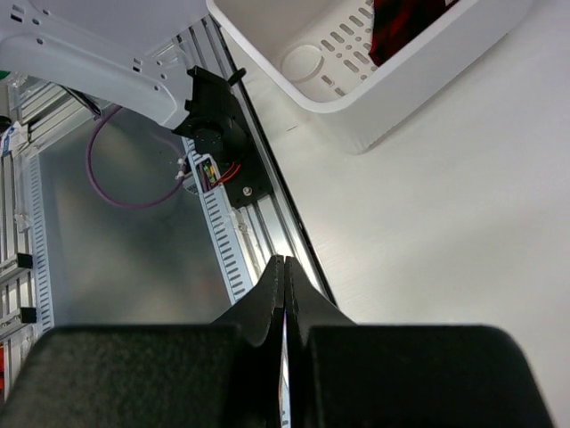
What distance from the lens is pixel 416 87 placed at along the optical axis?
392mm

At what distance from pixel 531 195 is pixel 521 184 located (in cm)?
1.7

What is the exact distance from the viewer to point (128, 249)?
0.59 m

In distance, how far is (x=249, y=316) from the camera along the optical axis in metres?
0.08

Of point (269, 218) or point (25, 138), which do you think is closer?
point (269, 218)

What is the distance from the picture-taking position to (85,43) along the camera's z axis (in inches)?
13.28

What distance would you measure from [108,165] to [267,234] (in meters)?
0.37

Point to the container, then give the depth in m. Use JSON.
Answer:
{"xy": [392, 99], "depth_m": 0.375}

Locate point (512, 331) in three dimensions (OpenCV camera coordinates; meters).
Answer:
(0.242, 0.122, 0.373)

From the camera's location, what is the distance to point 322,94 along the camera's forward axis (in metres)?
0.51

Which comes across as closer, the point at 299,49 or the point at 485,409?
the point at 485,409

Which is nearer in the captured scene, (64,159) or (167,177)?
(167,177)

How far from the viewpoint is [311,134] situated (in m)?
0.52

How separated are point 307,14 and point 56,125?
587mm

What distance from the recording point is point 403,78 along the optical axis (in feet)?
1.15

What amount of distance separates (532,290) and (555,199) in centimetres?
10.8

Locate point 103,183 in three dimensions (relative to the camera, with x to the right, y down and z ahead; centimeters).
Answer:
(-34.7, -6.5, 65.0)

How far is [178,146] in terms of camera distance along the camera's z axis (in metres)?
0.61
